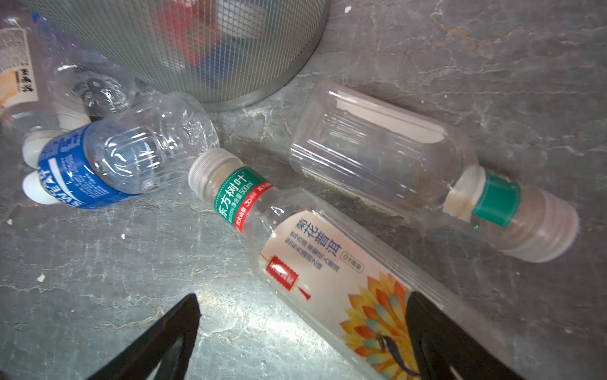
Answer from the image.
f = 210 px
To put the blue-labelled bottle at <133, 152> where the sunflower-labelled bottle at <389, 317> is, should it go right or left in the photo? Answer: Right
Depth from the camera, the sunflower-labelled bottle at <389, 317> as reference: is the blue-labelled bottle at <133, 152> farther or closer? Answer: Farther
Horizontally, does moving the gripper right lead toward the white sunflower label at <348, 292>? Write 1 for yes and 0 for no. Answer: 1
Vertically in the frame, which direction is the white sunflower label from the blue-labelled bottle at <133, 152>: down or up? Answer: Down
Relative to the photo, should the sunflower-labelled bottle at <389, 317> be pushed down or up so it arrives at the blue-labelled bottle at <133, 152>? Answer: Up
